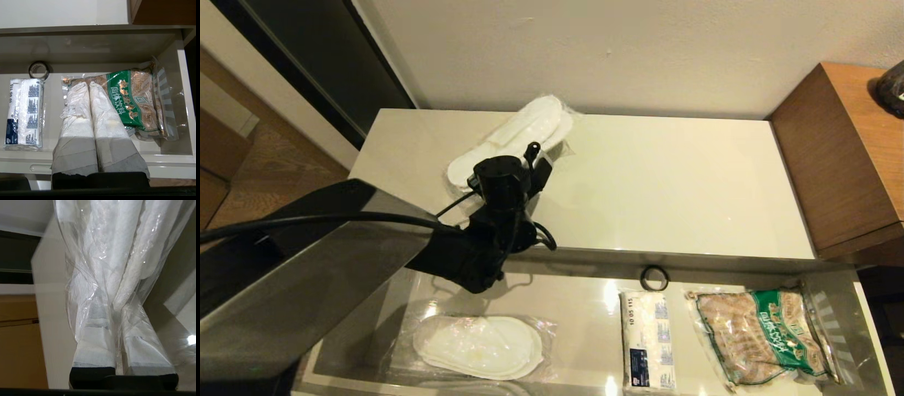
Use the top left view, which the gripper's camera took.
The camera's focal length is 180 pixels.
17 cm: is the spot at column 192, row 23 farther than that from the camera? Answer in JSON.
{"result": true}
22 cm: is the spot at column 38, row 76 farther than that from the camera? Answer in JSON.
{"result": true}
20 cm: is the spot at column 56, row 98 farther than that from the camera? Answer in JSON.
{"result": true}
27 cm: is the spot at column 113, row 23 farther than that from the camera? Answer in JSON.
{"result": true}
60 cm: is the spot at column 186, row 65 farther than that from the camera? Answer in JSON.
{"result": false}
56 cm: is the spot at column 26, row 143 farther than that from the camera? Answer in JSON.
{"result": false}
